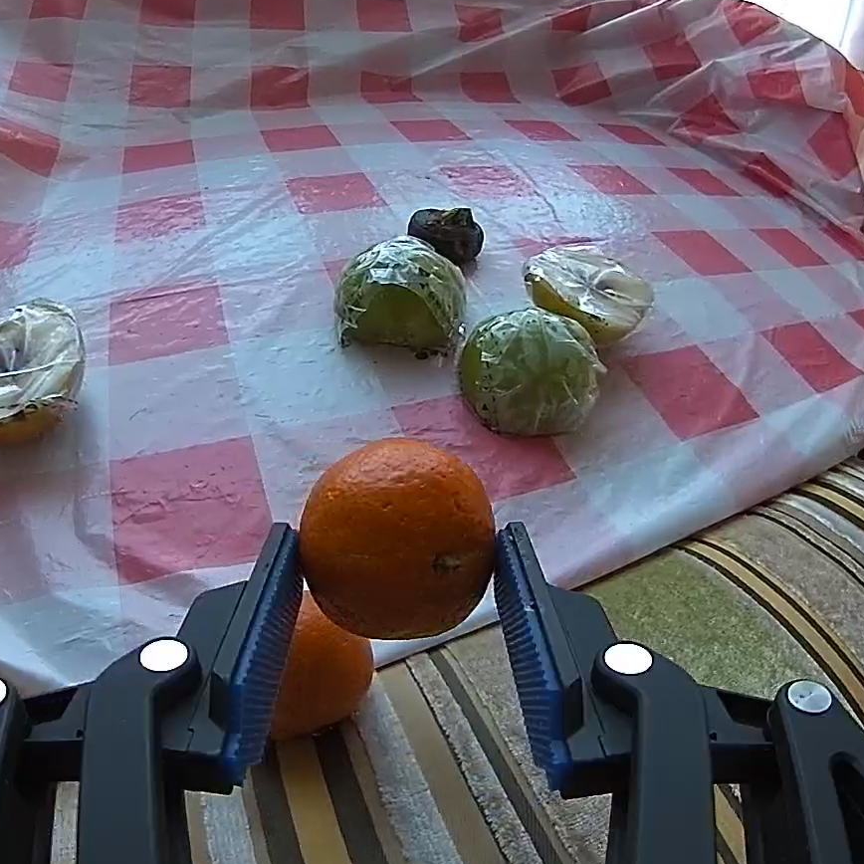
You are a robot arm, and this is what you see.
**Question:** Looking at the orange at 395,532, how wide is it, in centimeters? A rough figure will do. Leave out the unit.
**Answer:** 4

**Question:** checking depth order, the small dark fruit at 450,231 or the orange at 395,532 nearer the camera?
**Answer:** orange

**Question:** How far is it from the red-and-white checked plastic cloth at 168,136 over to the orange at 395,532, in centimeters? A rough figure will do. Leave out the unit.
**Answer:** 47

